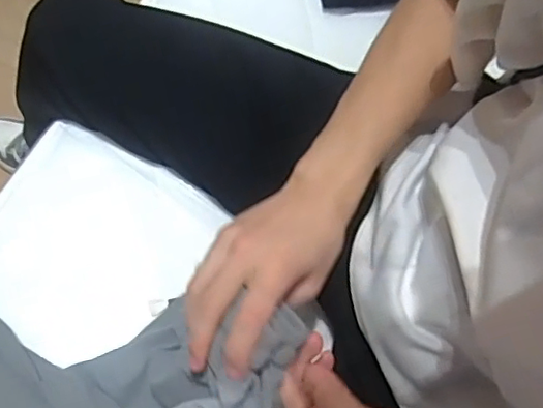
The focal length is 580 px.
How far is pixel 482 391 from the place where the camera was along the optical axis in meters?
0.48

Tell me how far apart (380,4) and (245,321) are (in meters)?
0.46

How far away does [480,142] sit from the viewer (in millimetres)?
477

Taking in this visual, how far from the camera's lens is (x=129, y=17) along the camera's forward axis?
0.62 metres

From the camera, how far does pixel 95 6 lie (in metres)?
0.62

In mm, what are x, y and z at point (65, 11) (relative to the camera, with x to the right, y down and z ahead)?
(-222, -206, 611)

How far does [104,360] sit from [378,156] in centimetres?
29.1

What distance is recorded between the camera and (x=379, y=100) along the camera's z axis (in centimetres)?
48.3

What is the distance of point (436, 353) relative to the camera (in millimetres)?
486

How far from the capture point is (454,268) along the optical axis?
46.1 cm

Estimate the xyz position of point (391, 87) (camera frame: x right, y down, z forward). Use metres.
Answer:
(0.081, -0.084, 0.483)

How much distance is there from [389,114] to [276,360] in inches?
8.06

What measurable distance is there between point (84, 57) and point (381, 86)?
0.32 metres

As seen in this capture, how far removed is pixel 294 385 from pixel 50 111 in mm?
410

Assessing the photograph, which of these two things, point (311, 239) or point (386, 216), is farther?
point (386, 216)

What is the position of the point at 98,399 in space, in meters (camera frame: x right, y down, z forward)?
(-0.154, 0.175, 0.486)

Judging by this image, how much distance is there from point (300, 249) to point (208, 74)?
0.28 meters

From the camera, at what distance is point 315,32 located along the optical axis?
2.322 ft

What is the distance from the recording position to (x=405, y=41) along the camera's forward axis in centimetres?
48.9
